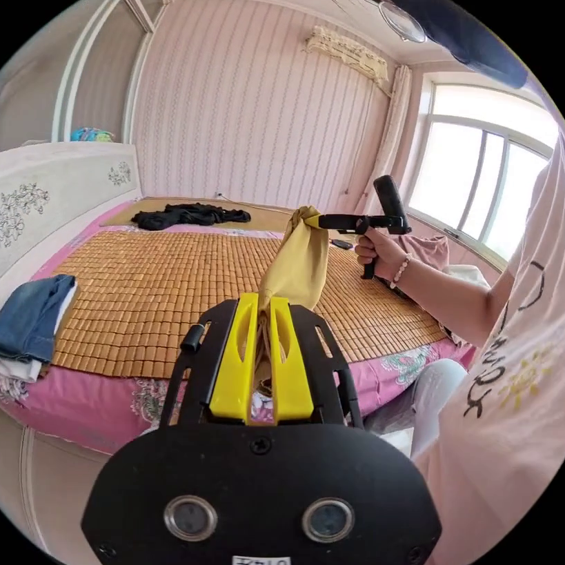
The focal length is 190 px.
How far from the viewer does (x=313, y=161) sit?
2.217 m

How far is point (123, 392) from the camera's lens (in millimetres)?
333

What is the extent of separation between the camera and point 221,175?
2.031 m

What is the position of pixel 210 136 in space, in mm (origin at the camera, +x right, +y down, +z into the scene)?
(-769, -1640, 1724)

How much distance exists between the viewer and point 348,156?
7.454 feet

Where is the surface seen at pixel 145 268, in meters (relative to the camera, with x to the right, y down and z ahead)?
(-0.618, -0.070, 0.746)

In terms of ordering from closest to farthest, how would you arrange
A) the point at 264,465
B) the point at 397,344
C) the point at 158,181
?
the point at 264,465, the point at 397,344, the point at 158,181

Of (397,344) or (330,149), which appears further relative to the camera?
(330,149)

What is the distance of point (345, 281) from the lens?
1.054 m

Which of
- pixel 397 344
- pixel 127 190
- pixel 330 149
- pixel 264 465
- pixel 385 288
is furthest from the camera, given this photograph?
pixel 330 149

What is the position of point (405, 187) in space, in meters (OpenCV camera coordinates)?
(1.720, -1.313, 2.229)

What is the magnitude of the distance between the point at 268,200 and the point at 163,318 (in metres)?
2.169

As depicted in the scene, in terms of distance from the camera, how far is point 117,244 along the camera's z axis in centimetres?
86.9

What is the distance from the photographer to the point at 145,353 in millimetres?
430

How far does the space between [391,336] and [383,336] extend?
53 mm

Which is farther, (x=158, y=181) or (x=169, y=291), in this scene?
(x=158, y=181)

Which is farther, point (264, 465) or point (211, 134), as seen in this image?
point (211, 134)

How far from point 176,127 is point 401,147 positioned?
279.4cm

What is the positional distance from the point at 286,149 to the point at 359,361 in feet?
7.764

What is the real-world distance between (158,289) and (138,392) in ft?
1.354

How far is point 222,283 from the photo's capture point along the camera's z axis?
2.564ft

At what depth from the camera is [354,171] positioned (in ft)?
7.937

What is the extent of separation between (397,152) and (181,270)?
2970 millimetres
